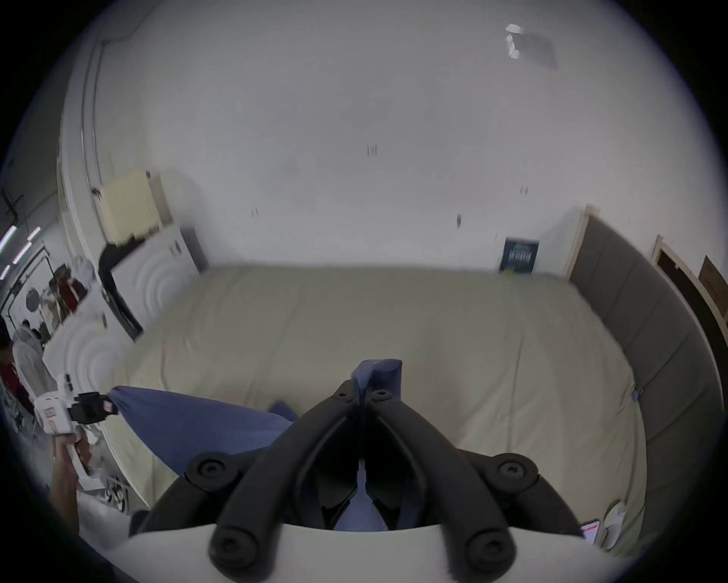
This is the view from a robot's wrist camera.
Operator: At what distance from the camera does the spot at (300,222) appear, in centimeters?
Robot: 99.4
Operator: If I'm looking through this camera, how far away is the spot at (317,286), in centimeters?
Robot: 91.7
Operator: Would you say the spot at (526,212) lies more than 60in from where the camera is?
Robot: no
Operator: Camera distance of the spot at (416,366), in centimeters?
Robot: 53.4
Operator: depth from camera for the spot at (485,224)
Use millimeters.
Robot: 780
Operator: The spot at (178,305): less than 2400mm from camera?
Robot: yes
